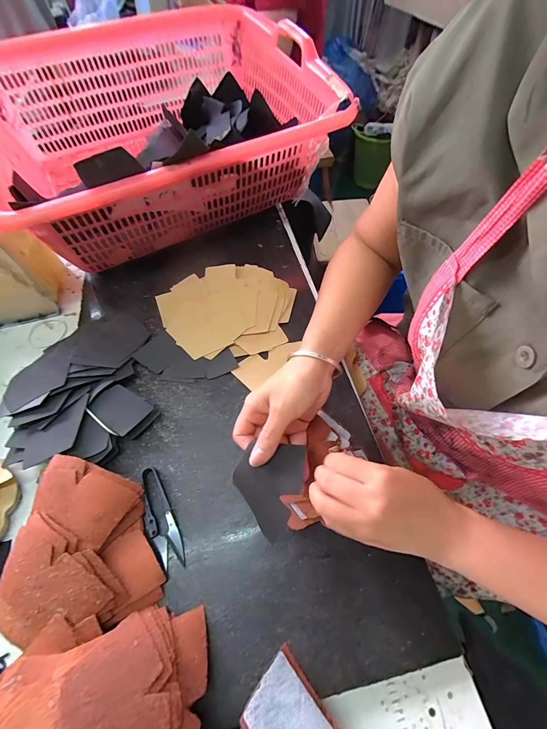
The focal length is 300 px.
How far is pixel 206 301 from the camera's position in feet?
1.397

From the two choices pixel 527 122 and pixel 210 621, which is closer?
pixel 527 122

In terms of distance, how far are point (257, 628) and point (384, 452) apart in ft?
0.721

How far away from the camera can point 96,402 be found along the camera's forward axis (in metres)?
0.348

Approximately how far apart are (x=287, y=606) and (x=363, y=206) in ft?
3.726

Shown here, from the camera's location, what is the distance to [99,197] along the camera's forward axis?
346 millimetres

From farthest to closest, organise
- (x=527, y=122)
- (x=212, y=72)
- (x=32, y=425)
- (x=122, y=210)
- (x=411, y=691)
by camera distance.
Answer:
(x=212, y=72)
(x=122, y=210)
(x=32, y=425)
(x=411, y=691)
(x=527, y=122)

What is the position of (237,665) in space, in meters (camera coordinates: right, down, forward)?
(-0.029, 0.244, 0.244)

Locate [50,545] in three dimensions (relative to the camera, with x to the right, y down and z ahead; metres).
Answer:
(-0.192, 0.155, 0.259)

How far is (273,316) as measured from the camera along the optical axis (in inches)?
16.24

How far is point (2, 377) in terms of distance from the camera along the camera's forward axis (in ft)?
1.360

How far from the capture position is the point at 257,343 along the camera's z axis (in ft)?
1.320

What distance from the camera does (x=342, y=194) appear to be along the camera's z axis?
169.8cm

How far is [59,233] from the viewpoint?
1.248ft

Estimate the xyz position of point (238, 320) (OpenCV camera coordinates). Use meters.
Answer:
(-0.048, -0.060, 0.411)

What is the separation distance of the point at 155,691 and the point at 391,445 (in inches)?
11.97

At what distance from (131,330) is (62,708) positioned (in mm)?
355

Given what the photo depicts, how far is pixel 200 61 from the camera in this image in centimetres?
56.3

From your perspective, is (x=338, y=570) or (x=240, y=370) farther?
(x=240, y=370)

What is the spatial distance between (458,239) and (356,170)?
175.2 centimetres

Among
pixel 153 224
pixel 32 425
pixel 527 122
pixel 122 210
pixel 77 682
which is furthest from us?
pixel 153 224

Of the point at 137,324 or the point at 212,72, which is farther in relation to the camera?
the point at 212,72

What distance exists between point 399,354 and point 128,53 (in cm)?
69.4
